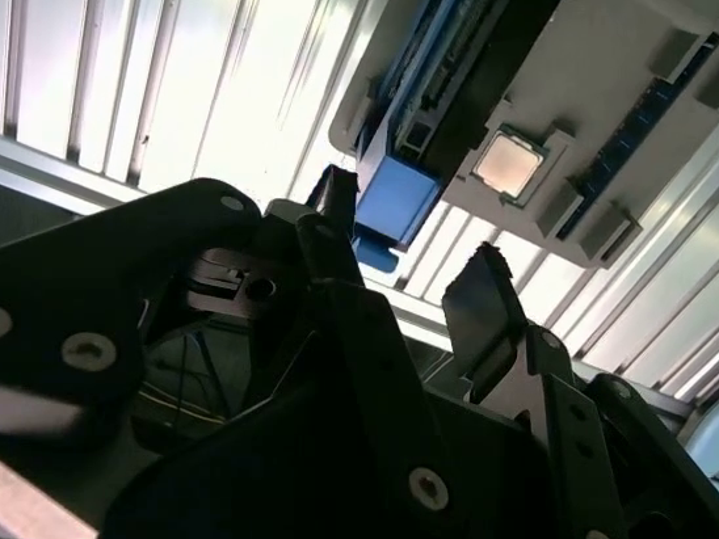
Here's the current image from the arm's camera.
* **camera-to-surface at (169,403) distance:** 156.5 centimetres.
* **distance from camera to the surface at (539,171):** 31.6 centimetres.
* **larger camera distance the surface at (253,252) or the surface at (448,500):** The surface at (253,252).
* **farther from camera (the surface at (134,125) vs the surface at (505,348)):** The surface at (134,125).
